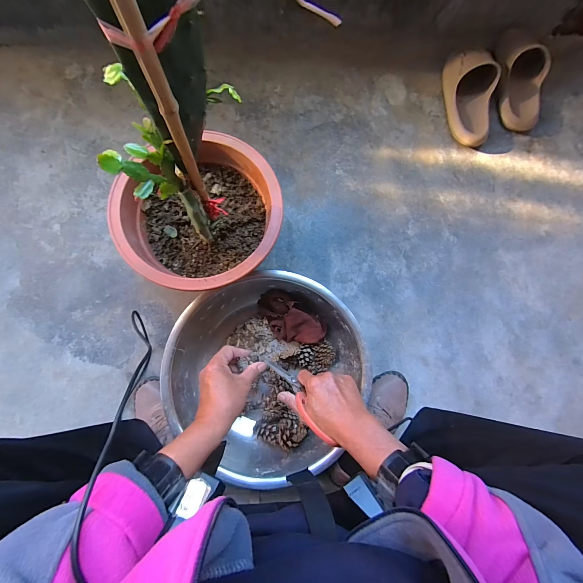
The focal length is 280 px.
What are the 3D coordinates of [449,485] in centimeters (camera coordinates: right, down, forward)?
(15.7, 19.4, 28.3)

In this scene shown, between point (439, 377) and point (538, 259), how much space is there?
1.222ft

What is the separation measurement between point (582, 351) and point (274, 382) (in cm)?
70.0

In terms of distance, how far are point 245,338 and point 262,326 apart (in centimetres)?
4.6

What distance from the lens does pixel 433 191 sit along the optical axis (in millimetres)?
695

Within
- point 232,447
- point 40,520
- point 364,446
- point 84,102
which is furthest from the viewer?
point 84,102

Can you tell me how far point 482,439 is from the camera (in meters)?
0.39

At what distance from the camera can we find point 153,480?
0.940 ft

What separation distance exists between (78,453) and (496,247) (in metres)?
0.87

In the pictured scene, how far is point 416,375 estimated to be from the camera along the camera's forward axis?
0.63 m

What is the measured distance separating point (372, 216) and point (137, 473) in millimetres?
640

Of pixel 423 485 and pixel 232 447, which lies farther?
pixel 232 447

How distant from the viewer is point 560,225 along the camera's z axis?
68.3cm

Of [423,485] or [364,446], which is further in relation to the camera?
[364,446]

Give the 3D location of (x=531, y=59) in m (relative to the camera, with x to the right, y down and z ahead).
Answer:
(0.580, -0.560, 0.686)

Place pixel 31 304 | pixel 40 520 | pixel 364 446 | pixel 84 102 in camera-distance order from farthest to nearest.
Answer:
pixel 84 102 > pixel 31 304 > pixel 364 446 > pixel 40 520

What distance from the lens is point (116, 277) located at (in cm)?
63.1

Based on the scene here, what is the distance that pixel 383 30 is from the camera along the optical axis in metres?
0.73

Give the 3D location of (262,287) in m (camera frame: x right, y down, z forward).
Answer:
(-0.063, -0.008, 0.614)

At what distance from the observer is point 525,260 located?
67.4 cm

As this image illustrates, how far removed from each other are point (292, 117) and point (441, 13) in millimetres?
437

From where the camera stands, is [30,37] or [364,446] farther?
[30,37]

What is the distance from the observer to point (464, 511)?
263 millimetres
